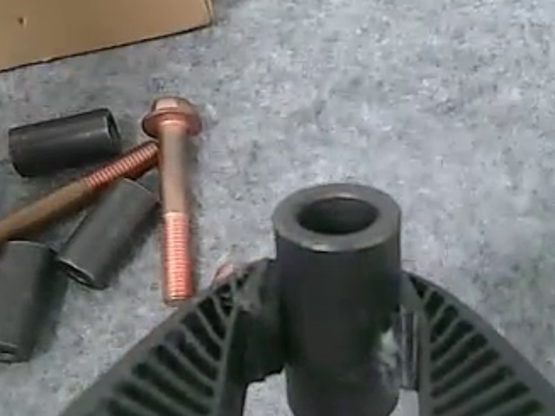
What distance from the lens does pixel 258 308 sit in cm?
12.0

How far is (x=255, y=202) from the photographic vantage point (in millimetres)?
273

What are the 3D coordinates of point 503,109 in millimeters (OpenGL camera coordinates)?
(85, 37, -280)

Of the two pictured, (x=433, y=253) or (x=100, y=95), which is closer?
(x=433, y=253)

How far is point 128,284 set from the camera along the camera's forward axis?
264 millimetres

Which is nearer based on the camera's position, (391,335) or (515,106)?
(391,335)

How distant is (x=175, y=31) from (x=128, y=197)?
0.281 feet

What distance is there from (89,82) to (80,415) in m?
0.232

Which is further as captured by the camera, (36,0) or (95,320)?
(36,0)

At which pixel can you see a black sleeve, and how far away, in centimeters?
(336, 264), 11.2 centimeters

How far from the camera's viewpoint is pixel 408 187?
269 mm

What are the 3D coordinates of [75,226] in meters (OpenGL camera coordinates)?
(-0.069, -0.006, -0.276)

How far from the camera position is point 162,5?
301 mm

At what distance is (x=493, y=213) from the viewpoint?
26.0cm

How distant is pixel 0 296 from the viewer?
24.9 centimetres

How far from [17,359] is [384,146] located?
0.455 ft

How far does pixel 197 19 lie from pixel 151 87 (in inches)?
1.31

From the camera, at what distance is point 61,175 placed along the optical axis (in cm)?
28.8
